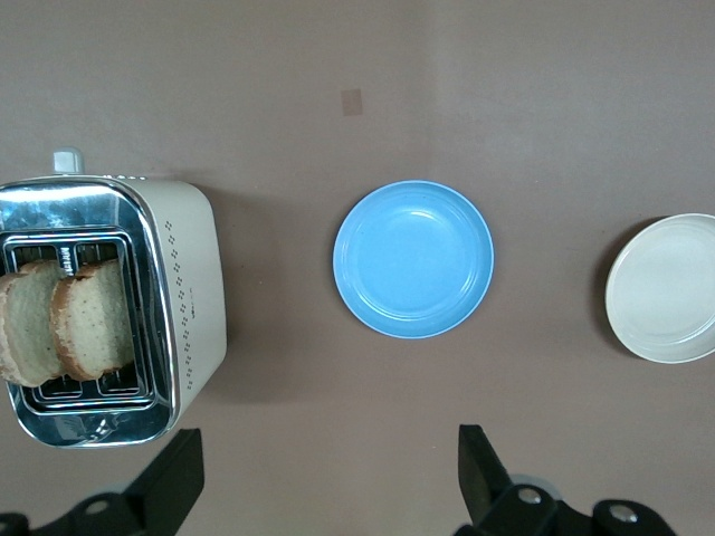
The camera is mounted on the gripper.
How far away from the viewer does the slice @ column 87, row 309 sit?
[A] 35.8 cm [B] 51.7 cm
A
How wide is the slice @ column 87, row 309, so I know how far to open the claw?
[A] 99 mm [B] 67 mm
B
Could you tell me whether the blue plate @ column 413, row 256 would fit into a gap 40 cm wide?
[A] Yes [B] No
A
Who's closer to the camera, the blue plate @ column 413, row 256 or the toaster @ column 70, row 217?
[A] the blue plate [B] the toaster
B
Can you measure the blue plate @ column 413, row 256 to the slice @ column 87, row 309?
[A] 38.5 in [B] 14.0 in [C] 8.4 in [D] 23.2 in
B
